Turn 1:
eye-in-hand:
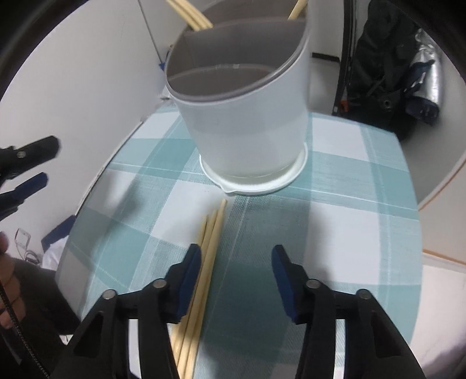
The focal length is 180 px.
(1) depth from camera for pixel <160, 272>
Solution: About 143 mm.
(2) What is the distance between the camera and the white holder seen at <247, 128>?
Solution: About 103 mm.
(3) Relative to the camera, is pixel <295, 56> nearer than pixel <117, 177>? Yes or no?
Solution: Yes.
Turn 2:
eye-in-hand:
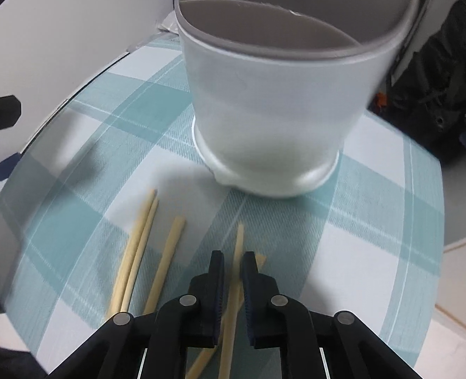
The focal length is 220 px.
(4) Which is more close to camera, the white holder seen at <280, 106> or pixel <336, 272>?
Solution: The white holder seen at <280, 106>.
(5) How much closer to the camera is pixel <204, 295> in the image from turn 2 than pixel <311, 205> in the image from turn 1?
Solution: 75 mm.
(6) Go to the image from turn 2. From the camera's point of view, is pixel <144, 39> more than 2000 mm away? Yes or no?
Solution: No.
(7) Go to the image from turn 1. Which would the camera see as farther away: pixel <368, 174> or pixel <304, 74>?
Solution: Pixel <368, 174>.
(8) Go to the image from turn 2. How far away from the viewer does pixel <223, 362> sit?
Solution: About 97 mm.
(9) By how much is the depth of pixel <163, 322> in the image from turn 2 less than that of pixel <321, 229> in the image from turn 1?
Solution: 82 mm.
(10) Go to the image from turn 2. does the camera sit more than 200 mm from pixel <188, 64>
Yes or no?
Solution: No.
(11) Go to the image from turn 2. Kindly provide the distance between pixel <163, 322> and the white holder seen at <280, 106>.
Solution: About 89 mm.
